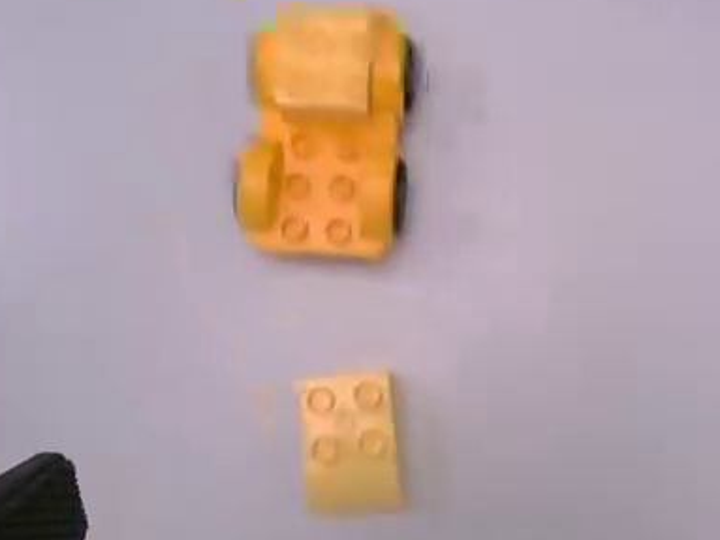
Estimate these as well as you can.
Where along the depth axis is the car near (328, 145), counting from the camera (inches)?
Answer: 10.7 inches
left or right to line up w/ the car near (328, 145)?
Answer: Left
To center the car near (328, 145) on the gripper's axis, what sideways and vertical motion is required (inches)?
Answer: 1.5 inches left, 0.8 inches down
